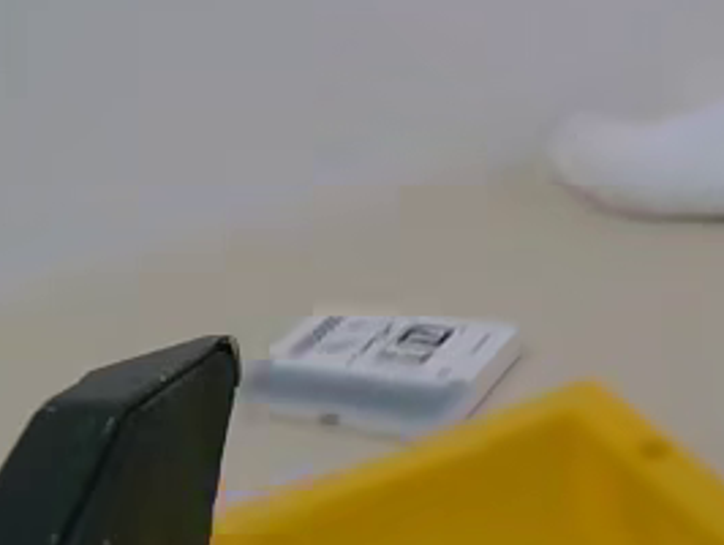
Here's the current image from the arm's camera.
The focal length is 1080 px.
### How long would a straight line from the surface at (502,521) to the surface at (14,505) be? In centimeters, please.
16.3

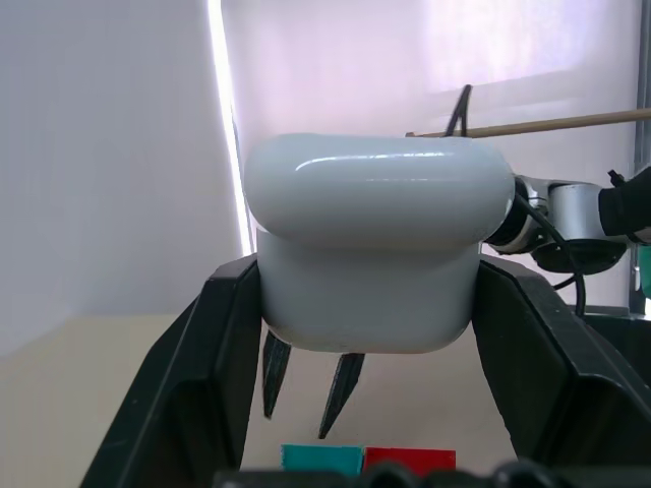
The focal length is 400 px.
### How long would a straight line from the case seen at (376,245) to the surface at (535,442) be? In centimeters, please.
4.3

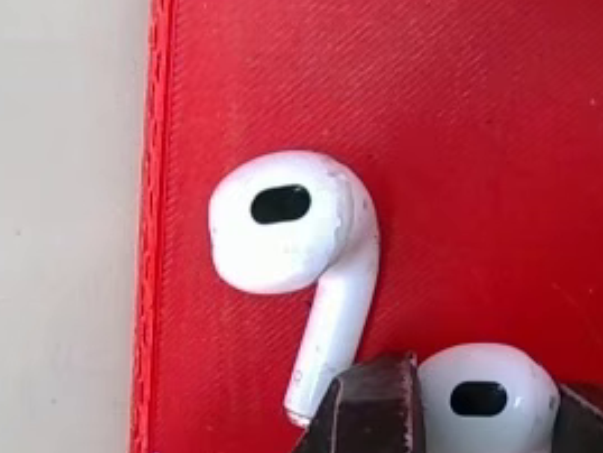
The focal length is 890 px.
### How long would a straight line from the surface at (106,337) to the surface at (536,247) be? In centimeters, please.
5.4

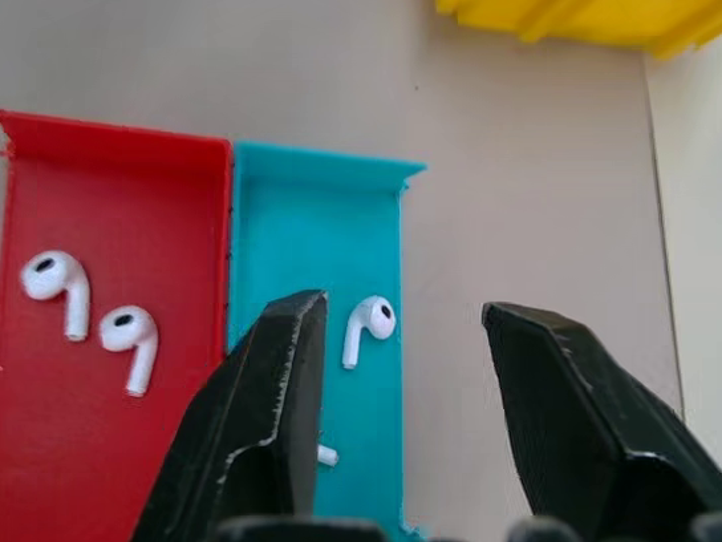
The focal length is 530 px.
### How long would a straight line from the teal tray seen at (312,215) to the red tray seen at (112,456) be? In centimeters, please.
10.9

